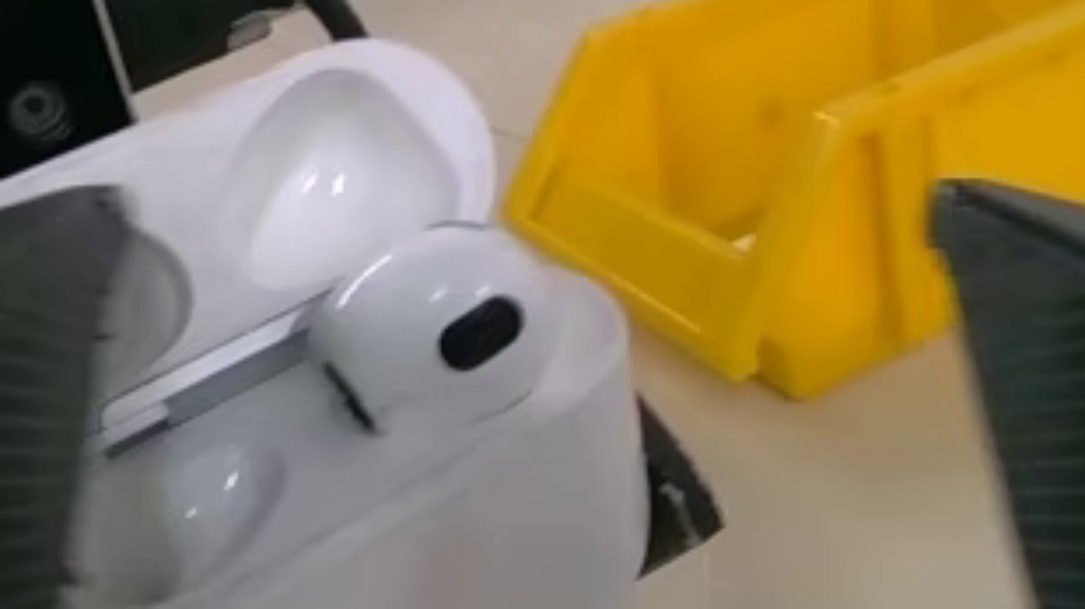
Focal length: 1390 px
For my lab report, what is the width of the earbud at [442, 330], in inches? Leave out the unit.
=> 0.8
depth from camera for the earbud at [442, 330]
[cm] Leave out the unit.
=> 11.2
